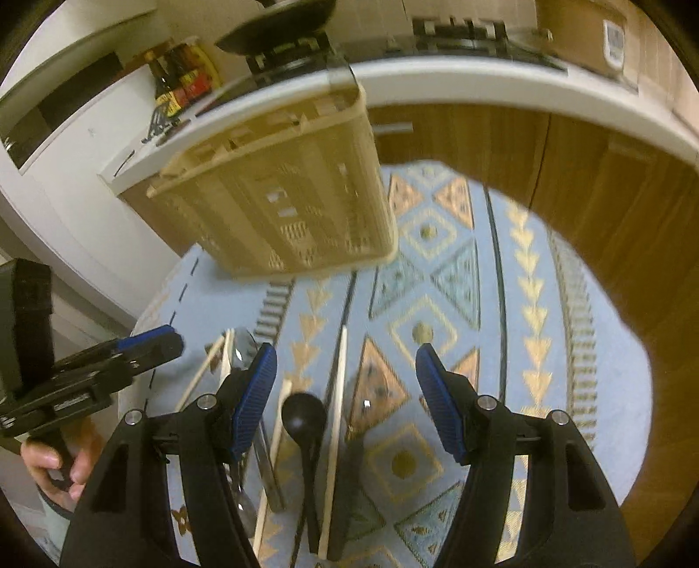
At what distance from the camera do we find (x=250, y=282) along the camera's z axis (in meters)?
0.281

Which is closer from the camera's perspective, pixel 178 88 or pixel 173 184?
pixel 173 184

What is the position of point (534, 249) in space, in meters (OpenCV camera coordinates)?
(0.174, -0.033, 0.206)

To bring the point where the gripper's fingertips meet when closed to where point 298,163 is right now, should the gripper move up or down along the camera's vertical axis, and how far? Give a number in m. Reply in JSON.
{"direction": "up", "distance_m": 0.110}

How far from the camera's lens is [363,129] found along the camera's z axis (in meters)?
0.138

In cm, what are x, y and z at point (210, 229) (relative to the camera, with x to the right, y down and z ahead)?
(-11.9, -4.7, 20.8)

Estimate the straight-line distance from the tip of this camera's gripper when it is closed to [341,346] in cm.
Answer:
8.7

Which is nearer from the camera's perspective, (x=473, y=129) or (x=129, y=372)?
(x=129, y=372)

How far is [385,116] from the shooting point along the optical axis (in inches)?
13.16

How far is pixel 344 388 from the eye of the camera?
197 millimetres

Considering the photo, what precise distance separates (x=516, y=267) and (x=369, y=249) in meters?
0.134

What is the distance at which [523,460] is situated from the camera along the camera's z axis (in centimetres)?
12.9

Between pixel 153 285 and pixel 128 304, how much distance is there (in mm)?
114

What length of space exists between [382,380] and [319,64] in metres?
0.541

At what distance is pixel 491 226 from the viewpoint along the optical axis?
0.232 meters

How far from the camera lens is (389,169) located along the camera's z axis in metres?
0.314

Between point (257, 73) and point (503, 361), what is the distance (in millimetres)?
776

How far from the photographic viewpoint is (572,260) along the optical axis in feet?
0.614

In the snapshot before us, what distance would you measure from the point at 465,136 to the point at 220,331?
16.85 inches

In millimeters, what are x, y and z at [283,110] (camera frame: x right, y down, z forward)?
(-52, -140, 180)

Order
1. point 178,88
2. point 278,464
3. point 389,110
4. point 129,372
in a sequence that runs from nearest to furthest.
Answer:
point 129,372 < point 278,464 < point 389,110 < point 178,88

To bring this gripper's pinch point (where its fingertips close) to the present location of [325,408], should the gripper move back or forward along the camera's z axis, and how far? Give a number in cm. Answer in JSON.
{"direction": "forward", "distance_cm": 6.4}

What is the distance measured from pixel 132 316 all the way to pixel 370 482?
2.582ft

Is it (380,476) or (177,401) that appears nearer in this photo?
(380,476)

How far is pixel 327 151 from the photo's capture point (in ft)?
0.473

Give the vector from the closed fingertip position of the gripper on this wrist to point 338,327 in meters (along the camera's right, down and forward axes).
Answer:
(-0.009, 0.000, 0.096)

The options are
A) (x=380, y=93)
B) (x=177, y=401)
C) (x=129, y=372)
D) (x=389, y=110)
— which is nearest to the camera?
(x=129, y=372)
